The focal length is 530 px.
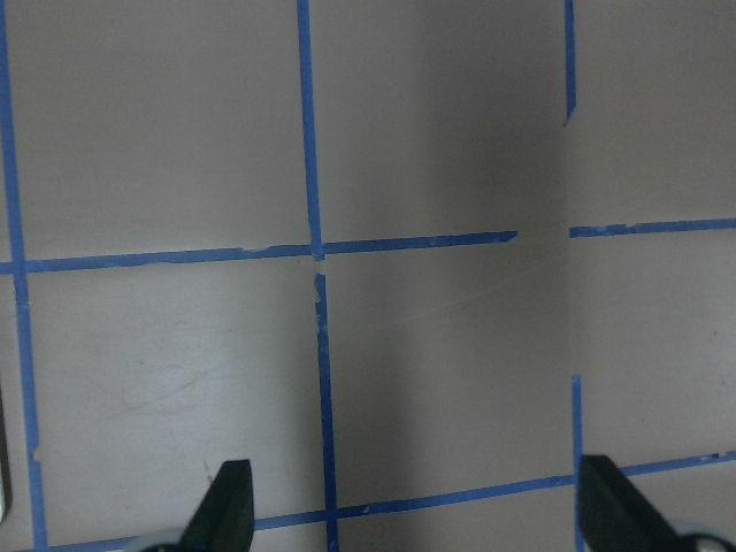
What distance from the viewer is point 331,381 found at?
47.8 centimetres

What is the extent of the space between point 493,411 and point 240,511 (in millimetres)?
405

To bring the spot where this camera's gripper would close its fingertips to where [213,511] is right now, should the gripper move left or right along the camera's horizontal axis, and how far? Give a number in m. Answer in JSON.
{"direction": "left", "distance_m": 0.047}

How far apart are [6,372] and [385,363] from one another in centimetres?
31.6

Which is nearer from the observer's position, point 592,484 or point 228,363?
point 592,484

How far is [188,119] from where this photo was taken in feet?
1.467

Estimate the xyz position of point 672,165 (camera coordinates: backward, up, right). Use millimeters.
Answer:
(-520, 111, 294)

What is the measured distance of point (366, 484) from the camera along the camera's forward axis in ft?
1.599

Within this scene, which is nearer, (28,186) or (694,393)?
(28,186)

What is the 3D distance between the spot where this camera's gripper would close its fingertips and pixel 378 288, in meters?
0.323

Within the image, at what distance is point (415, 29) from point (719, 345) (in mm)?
431

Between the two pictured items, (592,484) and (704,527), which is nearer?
(592,484)

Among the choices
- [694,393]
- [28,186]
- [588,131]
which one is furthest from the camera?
[694,393]

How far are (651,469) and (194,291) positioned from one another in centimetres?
47.5

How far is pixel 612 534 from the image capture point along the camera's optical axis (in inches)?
4.92

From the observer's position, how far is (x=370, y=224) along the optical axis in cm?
47.6

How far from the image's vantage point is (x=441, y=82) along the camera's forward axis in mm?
479

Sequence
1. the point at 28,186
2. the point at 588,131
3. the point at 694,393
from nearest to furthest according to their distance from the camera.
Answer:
the point at 28,186 < the point at 588,131 < the point at 694,393

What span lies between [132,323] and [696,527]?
58.7cm

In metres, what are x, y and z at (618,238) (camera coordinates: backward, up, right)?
(-0.515, 0.038, 0.238)

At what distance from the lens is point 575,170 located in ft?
1.654

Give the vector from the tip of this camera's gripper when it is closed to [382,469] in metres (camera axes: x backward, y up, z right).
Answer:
(-0.329, -0.118, -0.002)

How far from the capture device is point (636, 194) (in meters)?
0.515

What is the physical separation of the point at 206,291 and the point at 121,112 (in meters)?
0.163

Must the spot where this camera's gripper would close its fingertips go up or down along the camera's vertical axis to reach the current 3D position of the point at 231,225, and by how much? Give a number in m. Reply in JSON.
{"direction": "up", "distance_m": 0.102}

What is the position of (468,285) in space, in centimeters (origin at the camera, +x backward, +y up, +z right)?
(-49.3, -0.7, 9.0)

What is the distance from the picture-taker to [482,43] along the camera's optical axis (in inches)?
19.03
